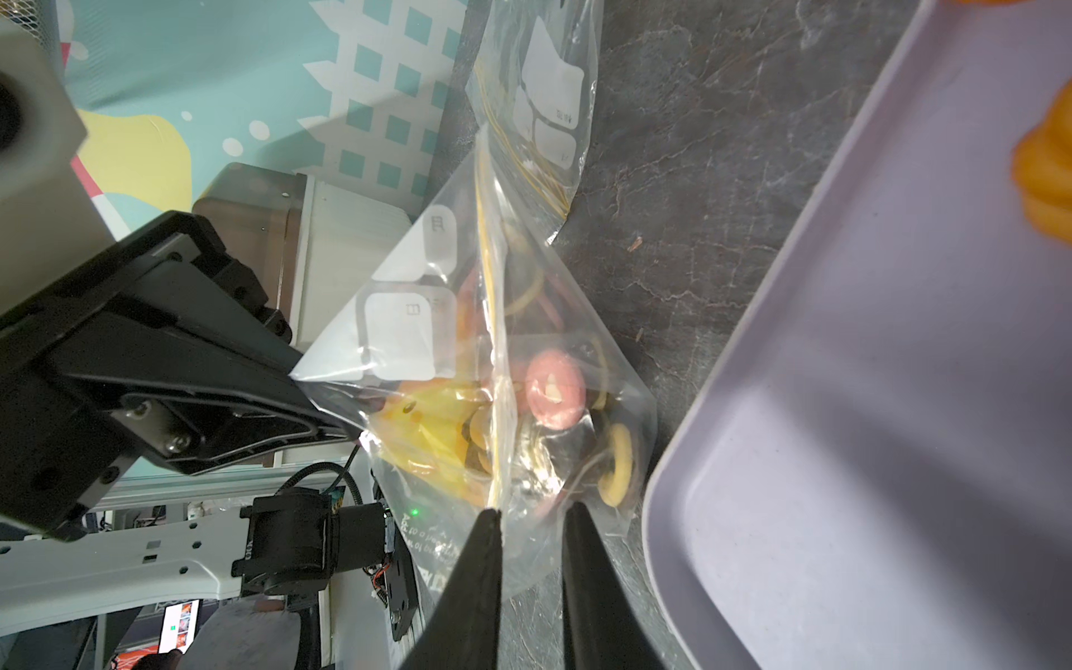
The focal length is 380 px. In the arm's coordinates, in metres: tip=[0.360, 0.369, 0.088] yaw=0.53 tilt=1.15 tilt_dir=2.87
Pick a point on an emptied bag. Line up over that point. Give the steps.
Emptied bag: pixel (545, 115)
Spot straight below the gripper: (703, 508)
Error right in the image ≈ -0.047 m
Error up in the image ≈ 0.173 m
Image right, in the arm's axes = (cos(yaw), sin(yaw)) = (cos(0.53), sin(0.53)) = (0.863, 0.506)
Image up, in the arm's axes = (-sin(yaw), cos(yaw)) = (-0.506, 0.863)
Move = error right × image right + error up × image up = -0.047 × (0.863, 0.506) + 0.173 × (-0.506, 0.863) = (-0.128, 0.126) m
Target = tip + move = (0.360, 0.369) + (-0.128, 0.126) = (0.232, 0.495) m
Length of the move = √((-0.128)² + 0.126²) = 0.180 m
Lined up already (within 0.02 m)? 0.180 ≥ 0.02, so no
